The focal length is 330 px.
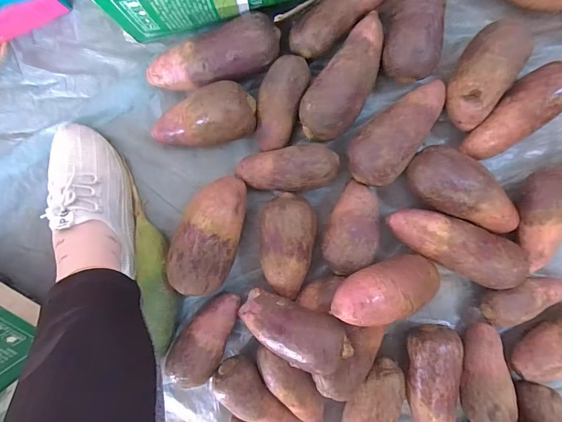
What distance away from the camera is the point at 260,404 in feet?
1.503

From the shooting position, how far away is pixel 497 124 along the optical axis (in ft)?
1.384

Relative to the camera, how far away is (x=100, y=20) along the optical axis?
465 millimetres

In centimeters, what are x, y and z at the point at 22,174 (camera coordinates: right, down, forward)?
(-37.9, -5.4, 48.4)

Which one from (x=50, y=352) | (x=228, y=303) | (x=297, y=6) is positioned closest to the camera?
(x=50, y=352)

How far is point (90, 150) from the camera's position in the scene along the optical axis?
1.481 feet

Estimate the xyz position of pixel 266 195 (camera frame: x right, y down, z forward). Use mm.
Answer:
(-21, -22, 483)

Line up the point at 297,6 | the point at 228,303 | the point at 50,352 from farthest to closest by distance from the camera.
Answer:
the point at 228,303 > the point at 297,6 > the point at 50,352

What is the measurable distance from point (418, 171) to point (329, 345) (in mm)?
243

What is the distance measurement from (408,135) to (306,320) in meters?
0.259

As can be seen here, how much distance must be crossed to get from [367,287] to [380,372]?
157 mm

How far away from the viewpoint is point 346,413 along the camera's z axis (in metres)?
0.474

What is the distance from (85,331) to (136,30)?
0.364m

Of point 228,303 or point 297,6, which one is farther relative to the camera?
point 228,303

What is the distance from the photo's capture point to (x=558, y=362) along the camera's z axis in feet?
1.418

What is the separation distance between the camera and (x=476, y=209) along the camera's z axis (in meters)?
0.415

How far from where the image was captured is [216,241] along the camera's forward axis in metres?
0.416

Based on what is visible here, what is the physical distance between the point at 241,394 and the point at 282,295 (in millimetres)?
140

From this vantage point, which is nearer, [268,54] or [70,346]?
[70,346]

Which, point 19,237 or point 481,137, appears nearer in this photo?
point 481,137

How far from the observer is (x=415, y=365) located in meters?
0.448

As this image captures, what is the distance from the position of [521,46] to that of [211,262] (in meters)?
0.460

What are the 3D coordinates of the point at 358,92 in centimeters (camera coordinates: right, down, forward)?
(9.6, -14.6, 40.8)
